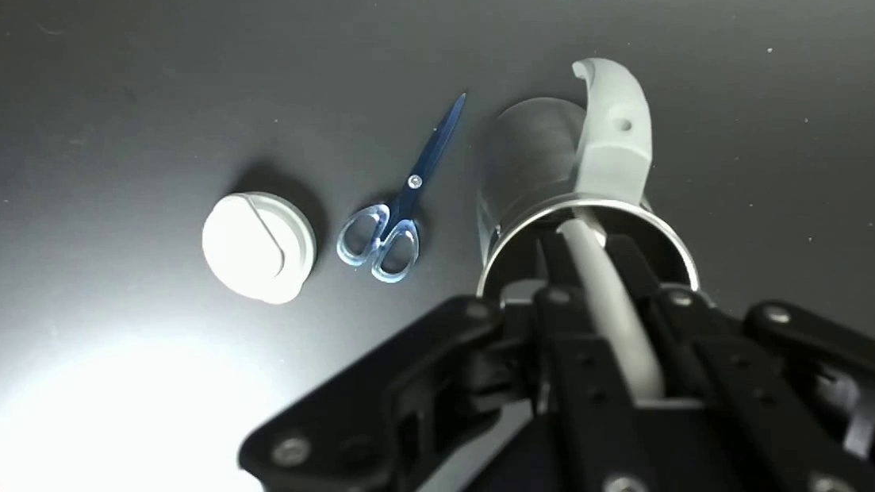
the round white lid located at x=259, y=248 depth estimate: 45.3 cm.
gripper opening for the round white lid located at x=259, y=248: 8.7 cm.
